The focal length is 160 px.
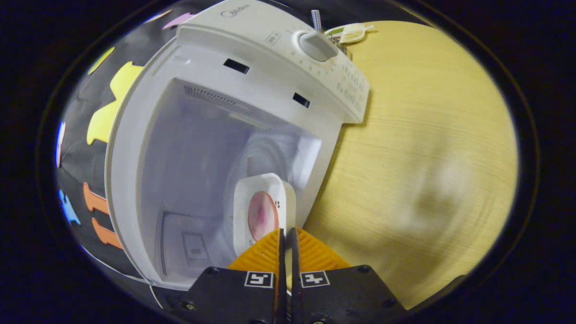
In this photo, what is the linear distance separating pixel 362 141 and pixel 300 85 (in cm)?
11.5

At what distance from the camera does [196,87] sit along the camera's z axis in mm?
105

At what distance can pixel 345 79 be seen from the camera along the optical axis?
14.5cm

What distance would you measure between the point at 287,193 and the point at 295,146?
0.098 meters

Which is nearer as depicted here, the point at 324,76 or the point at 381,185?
the point at 324,76

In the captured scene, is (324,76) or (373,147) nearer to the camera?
(324,76)

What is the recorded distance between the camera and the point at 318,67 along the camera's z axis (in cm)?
11.9

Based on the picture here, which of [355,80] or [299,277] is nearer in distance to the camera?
[299,277]

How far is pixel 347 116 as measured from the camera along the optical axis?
0.593 feet

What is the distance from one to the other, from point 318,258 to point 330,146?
0.158 meters

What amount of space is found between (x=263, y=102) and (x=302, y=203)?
0.145 meters

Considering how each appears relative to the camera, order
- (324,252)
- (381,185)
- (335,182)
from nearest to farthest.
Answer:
(324,252) → (381,185) → (335,182)

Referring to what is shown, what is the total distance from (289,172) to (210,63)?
0.593 feet

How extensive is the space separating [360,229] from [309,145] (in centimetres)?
13.7

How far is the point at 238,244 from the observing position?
0.611 ft

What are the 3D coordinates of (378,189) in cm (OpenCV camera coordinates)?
(10.5, 3.5, 15.7)

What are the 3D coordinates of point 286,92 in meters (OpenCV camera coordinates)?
(-0.001, -0.083, 0.148)

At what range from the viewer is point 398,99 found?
155 mm

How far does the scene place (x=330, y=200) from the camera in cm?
20.3

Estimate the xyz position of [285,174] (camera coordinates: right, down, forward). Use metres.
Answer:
(-0.004, 0.021, 0.224)

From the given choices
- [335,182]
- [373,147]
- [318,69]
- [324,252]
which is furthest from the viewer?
[335,182]

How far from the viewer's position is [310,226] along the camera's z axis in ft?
0.695

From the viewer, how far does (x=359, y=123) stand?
0.200 metres
